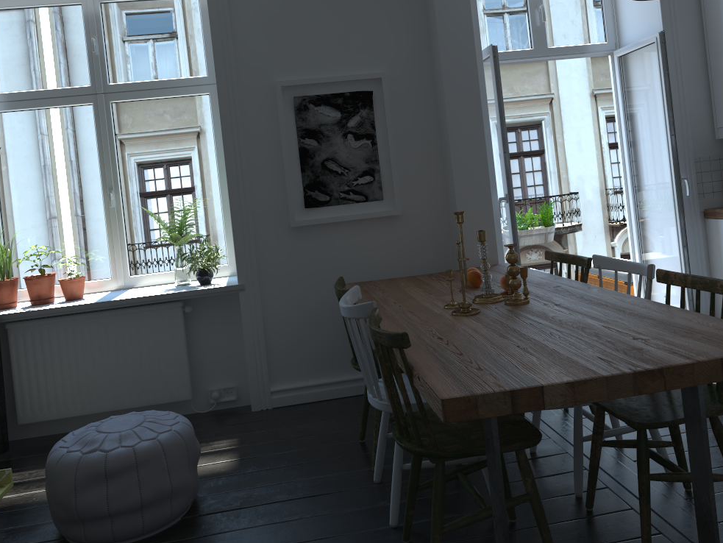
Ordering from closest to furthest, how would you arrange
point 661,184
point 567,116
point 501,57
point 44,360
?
point 44,360, point 501,57, point 567,116, point 661,184

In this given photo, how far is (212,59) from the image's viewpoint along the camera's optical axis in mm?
4220

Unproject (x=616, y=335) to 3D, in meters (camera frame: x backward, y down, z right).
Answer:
(-2.06, 0.20, 0.80)

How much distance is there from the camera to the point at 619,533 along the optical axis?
2.32 m

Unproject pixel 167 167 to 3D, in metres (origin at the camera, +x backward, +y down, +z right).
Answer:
(-4.27, -0.69, -1.30)

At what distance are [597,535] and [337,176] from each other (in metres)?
2.38

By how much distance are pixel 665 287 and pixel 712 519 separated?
44.6ft

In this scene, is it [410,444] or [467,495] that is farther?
[467,495]

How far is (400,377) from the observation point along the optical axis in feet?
6.67

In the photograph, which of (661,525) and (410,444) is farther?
(661,525)

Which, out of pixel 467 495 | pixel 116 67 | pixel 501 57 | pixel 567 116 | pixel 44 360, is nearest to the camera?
pixel 467 495

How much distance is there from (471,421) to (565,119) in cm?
1159

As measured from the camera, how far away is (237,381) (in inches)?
162

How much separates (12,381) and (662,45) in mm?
4533

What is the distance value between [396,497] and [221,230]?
7.91 feet

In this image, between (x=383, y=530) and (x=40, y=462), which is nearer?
(x=383, y=530)

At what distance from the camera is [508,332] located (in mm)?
2264

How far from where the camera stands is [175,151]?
14.0 feet

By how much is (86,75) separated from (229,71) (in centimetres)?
109

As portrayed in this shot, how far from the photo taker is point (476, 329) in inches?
92.7

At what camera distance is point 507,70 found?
12.5m

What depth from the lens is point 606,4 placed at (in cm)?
456

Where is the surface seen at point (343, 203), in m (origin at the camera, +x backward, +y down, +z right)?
(-3.98, -0.42, -0.11)
